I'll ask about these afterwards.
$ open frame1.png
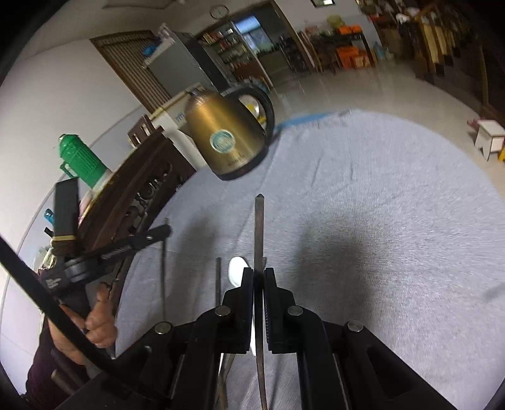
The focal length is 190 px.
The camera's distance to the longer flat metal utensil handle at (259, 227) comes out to 137 millimetres.
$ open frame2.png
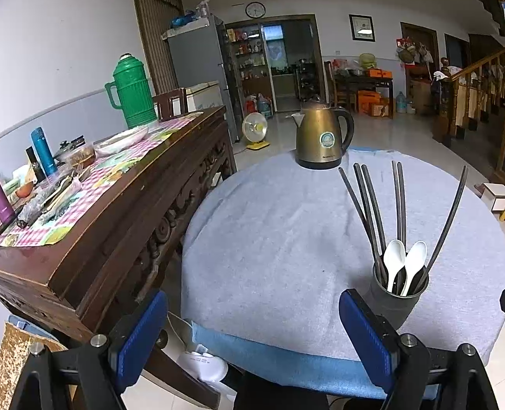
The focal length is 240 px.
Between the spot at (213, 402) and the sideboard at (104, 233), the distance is 719 millimetres.
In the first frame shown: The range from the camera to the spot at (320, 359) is 51 millimetres.
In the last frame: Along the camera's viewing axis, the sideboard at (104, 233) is 308 millimetres out.
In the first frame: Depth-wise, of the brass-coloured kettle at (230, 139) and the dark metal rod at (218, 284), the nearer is the dark metal rod.
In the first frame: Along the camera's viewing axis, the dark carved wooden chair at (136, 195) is 575 millimetres out.
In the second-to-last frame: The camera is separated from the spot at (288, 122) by 513 millimetres.
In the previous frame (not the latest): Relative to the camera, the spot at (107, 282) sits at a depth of 424 millimetres.
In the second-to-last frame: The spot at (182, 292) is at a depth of 317 millimetres.
